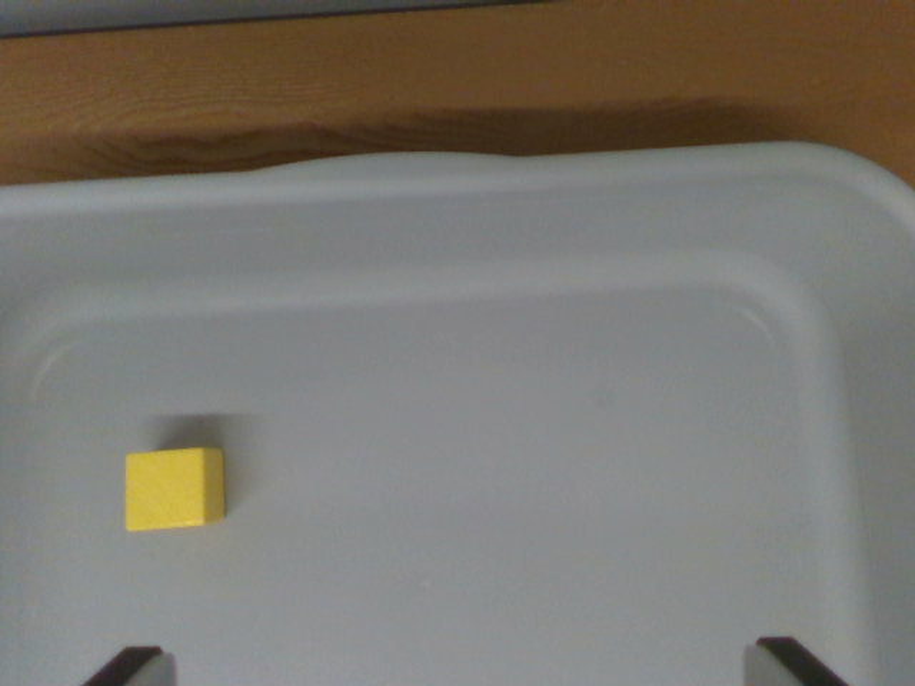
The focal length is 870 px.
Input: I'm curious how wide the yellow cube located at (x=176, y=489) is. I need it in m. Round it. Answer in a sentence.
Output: The yellow cube located at (x=176, y=489) is approximately 0.06 m in width.
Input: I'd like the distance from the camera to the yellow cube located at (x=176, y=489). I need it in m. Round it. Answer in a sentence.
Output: The picture puts the yellow cube located at (x=176, y=489) at a depth of 0.50 m.
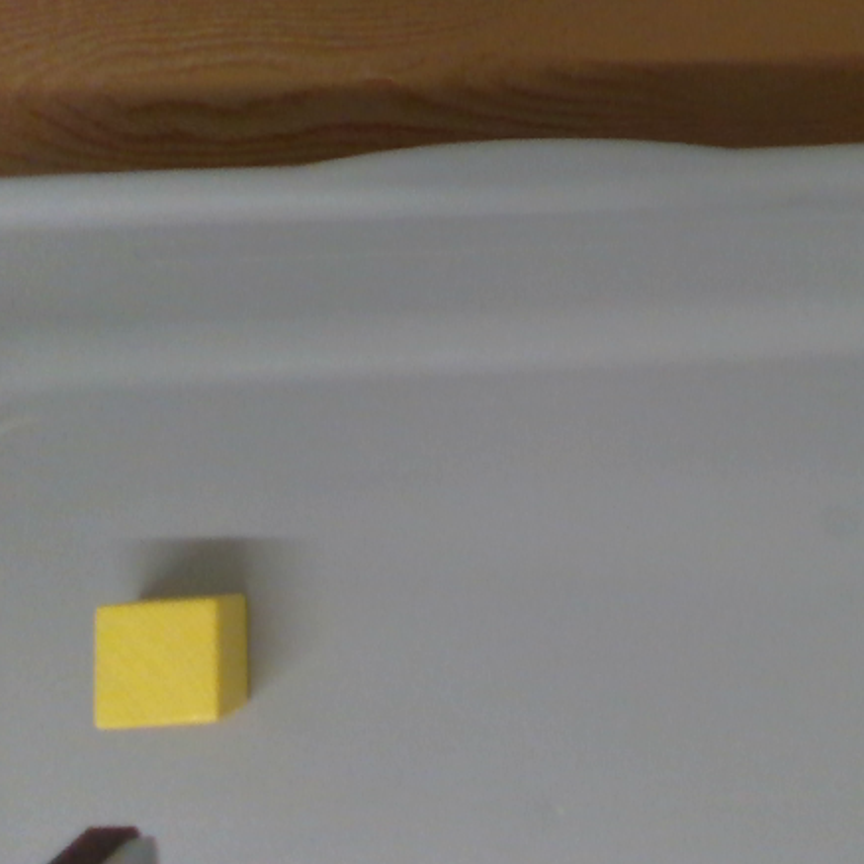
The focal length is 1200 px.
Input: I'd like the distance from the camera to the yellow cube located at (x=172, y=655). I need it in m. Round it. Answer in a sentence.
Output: The picture puts the yellow cube located at (x=172, y=655) at a depth of 0.43 m.
